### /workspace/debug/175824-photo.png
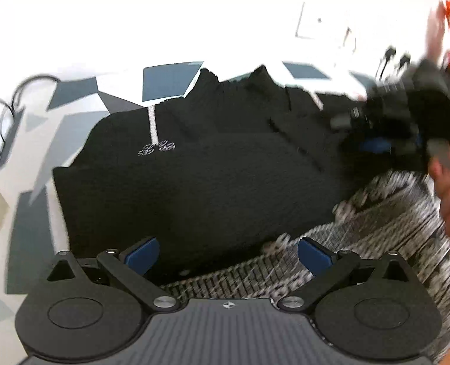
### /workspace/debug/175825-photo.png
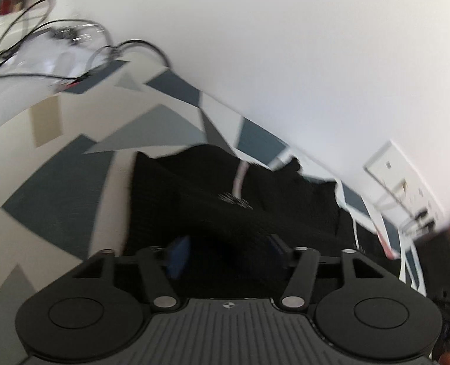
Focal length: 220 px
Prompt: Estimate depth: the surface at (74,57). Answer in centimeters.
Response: Close to 28.6 cm.

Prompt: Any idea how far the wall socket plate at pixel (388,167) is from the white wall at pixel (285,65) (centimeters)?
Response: Roughly 30.7 cm in a straight line.

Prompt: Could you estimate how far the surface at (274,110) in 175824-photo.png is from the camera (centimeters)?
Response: Somewhere near 27.4 cm.

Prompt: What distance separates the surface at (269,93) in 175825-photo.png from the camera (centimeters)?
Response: Maybe 39.0 cm.

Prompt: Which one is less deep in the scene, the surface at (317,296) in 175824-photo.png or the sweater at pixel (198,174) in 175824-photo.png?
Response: the surface at (317,296) in 175824-photo.png

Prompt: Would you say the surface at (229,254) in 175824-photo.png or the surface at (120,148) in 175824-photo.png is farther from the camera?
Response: The surface at (120,148) in 175824-photo.png is further.

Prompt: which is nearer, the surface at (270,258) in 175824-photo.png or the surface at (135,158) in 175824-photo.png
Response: The surface at (270,258) in 175824-photo.png, I think.

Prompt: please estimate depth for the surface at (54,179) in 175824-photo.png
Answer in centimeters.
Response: 17.7 cm.

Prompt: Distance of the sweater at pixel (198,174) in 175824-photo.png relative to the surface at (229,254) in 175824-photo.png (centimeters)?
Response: Close to 7.7 cm.

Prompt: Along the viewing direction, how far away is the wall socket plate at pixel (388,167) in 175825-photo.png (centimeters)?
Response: The depth is 38.0 cm.

